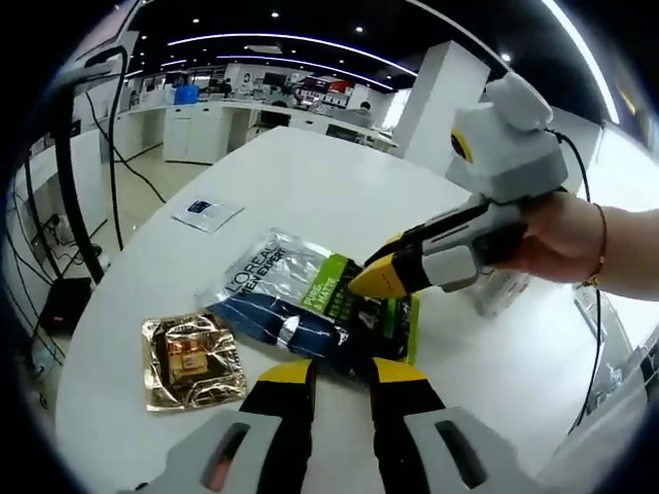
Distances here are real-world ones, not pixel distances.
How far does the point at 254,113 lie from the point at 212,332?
3289 mm

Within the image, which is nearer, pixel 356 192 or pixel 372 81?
pixel 356 192

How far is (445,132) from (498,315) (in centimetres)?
276.6

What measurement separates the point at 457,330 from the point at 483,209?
0.116 metres

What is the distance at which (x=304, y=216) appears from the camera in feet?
0.819

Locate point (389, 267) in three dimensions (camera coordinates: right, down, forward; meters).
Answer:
(0.034, 0.005, 0.143)

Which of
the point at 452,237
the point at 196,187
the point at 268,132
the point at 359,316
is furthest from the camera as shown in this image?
the point at 268,132

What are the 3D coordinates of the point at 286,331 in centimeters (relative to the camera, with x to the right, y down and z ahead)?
(-3.3, 4.6, 13.0)

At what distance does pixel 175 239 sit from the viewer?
0.519 feet

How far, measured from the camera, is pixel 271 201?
25.7 centimetres

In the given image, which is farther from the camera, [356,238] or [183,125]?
[183,125]

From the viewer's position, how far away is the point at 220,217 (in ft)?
0.664

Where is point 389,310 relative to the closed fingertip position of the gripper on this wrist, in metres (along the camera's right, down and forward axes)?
(0.044, -0.010, 0.047)

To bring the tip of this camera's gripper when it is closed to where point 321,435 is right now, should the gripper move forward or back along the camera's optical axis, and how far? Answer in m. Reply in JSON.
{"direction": "back", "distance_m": 0.036}

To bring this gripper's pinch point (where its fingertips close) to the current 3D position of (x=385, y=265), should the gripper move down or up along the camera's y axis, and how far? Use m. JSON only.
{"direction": "up", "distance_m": 0.047}

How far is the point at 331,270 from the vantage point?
0.188 m

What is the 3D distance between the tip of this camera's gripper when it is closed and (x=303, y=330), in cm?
2.4

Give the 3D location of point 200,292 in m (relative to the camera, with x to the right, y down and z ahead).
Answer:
(-0.099, 0.023, 0.131)

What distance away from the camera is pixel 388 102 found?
414.3 cm

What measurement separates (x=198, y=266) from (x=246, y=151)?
35.8 cm

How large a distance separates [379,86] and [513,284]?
5787 mm

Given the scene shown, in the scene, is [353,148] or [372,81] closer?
[353,148]

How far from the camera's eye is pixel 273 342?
12.3 cm

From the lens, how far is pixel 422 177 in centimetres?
75.6

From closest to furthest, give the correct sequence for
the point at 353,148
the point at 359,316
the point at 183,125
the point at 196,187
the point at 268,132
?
the point at 359,316, the point at 196,187, the point at 268,132, the point at 353,148, the point at 183,125

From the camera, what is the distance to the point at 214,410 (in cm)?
8.0
